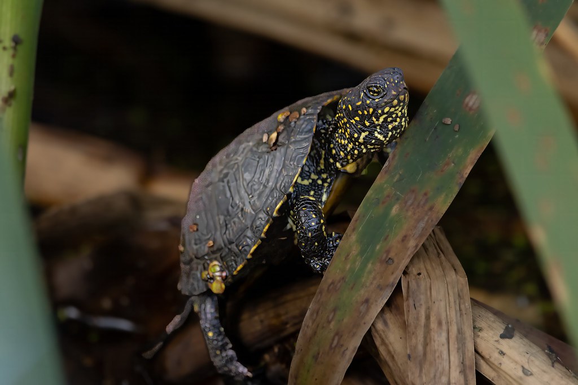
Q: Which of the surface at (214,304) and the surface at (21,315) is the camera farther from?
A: The surface at (214,304) is the more distant one.
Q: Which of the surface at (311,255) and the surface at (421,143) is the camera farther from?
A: The surface at (311,255) is the more distant one.
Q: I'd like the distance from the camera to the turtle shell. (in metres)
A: It's 0.174 m away.
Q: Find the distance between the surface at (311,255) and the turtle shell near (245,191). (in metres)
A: 0.022 m
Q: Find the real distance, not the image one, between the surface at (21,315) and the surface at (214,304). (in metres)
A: About 0.091 m, straight-line.
